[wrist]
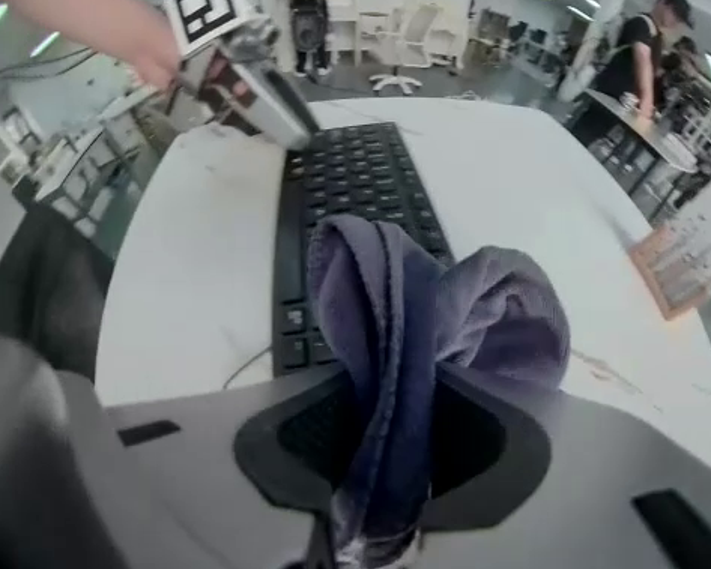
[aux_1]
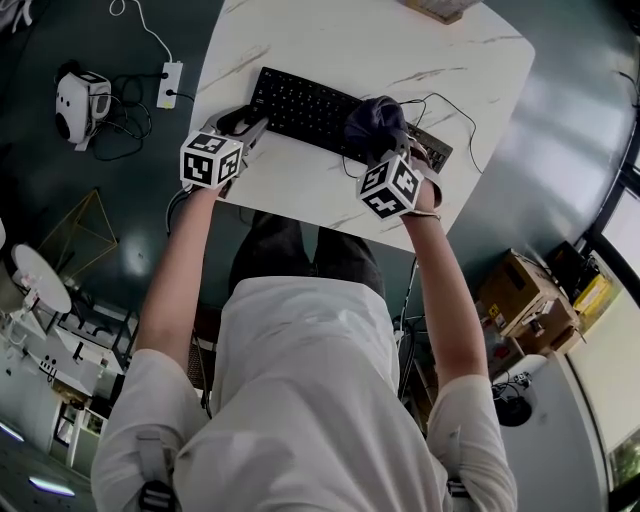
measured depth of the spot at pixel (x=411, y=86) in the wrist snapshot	1.75 m.
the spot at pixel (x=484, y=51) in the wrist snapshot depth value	2.13 m.
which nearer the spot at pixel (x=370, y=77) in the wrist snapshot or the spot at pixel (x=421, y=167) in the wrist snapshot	The spot at pixel (x=421, y=167) in the wrist snapshot.
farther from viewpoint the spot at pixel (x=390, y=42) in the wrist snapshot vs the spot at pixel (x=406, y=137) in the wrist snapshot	The spot at pixel (x=390, y=42) in the wrist snapshot.
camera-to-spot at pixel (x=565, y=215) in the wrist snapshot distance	0.18 m.
